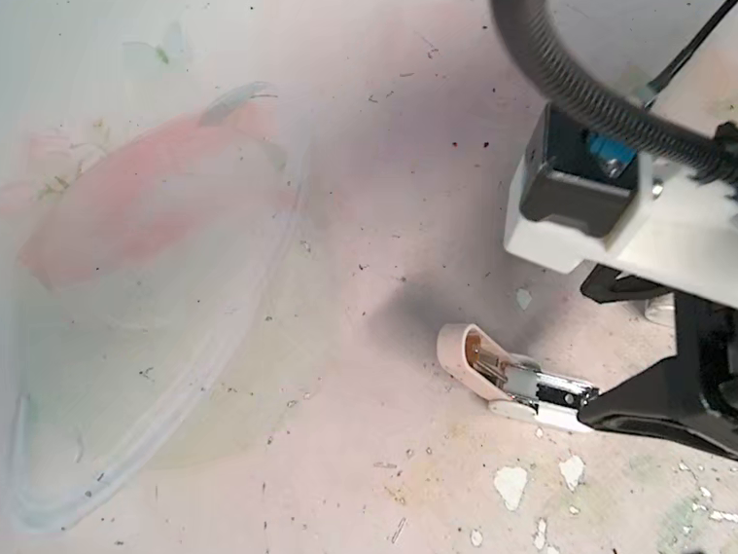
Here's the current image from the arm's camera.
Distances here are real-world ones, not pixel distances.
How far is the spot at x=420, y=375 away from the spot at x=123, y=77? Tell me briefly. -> Best guess: 27.1 centimeters.
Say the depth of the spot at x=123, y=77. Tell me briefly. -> Around 44.3 centimeters.
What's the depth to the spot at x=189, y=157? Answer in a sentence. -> I'd say 42.5 centimeters.
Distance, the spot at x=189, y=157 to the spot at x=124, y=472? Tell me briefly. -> Just about 17.7 centimeters.
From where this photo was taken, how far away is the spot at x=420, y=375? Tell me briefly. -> Approximately 38.2 centimeters.
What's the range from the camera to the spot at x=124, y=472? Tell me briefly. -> Somewhere near 36.6 centimeters.
